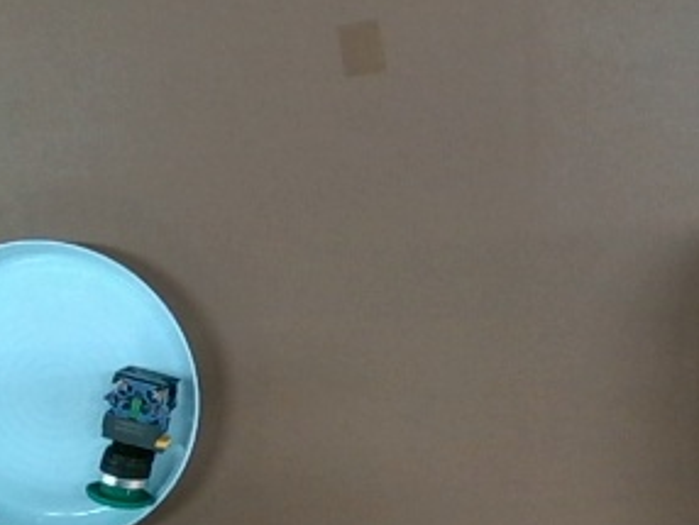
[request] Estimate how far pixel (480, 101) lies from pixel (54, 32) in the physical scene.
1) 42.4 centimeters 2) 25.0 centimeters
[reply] 2
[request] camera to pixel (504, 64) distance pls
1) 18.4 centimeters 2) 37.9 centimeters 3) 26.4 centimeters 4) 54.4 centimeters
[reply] 4
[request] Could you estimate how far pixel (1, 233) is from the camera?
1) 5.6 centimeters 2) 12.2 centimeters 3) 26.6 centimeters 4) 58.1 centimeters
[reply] 4
